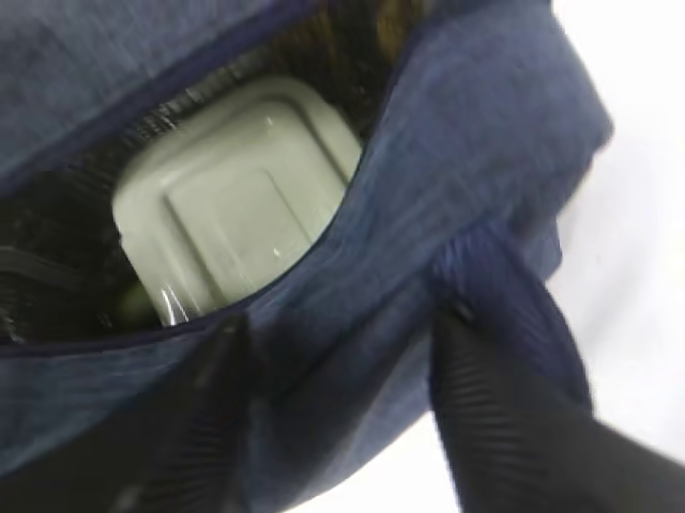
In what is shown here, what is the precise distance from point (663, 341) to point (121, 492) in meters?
0.28

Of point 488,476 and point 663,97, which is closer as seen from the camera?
point 488,476

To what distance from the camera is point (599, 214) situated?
28.3 cm

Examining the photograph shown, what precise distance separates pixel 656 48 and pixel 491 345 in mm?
278

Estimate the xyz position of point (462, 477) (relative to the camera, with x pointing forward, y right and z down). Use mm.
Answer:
(100, 22, 45)

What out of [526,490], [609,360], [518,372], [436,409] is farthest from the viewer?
[609,360]

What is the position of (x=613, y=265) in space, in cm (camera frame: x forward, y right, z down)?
(27.6, 14.0, 1.5)

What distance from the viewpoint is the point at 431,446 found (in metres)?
0.27

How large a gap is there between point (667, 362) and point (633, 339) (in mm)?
18

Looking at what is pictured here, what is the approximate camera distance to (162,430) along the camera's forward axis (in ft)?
0.24

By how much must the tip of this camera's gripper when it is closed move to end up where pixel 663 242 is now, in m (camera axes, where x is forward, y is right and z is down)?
(0.153, 0.166, -0.023)

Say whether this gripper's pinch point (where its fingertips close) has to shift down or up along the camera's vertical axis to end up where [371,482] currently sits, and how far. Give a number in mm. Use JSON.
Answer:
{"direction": "down", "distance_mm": 103}

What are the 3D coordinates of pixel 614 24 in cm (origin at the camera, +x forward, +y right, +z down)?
(30.6, 15.6, -12.3)

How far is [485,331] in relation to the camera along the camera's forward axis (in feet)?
0.35

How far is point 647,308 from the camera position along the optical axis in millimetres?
269

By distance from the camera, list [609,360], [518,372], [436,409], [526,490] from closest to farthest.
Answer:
[526,490] < [518,372] < [436,409] < [609,360]

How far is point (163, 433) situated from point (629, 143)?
0.957 feet

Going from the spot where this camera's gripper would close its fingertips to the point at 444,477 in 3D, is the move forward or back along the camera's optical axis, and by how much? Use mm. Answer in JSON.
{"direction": "forward", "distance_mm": 148}

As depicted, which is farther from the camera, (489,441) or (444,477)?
(444,477)

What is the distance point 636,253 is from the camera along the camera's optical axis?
0.28 meters

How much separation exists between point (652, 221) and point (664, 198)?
0.01 metres

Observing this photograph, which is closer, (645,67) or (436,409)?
(436,409)

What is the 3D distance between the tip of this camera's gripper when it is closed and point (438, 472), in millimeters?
184

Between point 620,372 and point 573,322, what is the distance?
0.104ft

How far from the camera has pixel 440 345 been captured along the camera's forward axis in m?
0.11

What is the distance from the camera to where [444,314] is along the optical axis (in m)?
0.11

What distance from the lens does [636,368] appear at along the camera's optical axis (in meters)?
0.26
